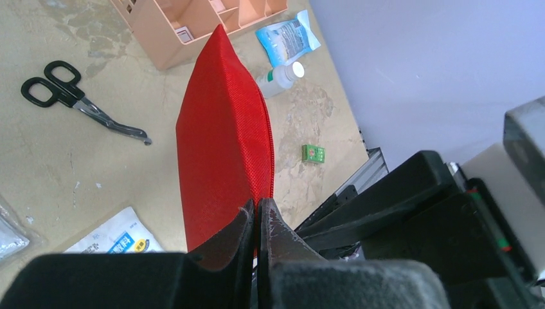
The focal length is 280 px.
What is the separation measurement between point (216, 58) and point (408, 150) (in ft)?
2.313

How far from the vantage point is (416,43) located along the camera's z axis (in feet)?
2.139

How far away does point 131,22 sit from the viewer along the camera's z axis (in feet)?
1.270

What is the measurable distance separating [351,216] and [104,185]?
1.038 ft

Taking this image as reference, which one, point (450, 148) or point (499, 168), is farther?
point (450, 148)

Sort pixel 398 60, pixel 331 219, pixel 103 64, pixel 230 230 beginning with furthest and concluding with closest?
pixel 398 60
pixel 103 64
pixel 331 219
pixel 230 230

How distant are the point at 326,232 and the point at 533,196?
0.328 ft

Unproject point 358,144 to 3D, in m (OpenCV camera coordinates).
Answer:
(0.226, -0.035, 0.763)

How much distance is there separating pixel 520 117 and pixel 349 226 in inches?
3.86

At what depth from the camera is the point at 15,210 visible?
28.6 cm

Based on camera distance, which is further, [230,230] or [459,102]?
[459,102]

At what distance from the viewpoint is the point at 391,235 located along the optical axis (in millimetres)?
175

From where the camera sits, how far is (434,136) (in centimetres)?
71.2

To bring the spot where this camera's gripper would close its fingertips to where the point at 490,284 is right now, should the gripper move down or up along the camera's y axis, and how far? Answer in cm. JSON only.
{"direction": "down", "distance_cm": 2.7}

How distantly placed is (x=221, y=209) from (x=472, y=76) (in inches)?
26.64

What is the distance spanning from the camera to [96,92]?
0.355 meters

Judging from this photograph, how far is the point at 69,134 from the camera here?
0.328 meters

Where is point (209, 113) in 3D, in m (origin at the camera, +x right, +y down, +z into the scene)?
(-0.047, -0.031, 0.194)

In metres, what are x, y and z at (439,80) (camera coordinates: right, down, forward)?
(0.389, -0.181, 0.652)

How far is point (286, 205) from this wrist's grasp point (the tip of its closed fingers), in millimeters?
403

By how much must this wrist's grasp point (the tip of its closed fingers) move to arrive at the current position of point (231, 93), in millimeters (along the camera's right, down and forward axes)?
(-22, -67, 33)

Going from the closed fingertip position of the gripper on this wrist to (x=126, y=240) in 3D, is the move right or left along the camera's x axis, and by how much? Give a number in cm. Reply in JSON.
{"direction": "left", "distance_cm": 17.6}

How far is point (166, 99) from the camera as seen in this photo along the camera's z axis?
417 mm

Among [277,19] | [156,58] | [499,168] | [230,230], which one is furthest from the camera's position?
[277,19]

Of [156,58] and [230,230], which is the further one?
[156,58]

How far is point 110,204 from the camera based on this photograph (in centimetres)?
34.5

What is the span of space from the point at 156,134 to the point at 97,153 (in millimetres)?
80
